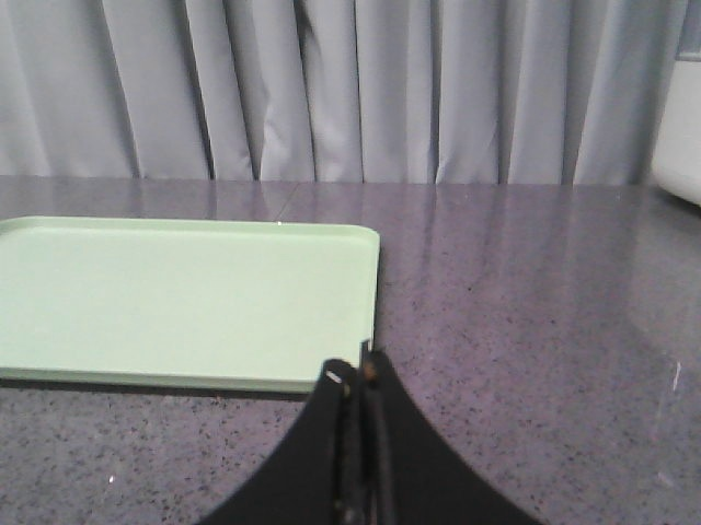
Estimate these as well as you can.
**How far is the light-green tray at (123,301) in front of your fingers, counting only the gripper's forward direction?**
25.7 centimeters.

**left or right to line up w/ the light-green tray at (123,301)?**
Left.

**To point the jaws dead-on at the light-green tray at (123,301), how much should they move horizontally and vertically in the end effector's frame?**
16.8 centimeters to the left, 10.3 centimeters down.

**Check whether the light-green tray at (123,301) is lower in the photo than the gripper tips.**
No.

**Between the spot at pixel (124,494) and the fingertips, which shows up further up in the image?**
The fingertips.

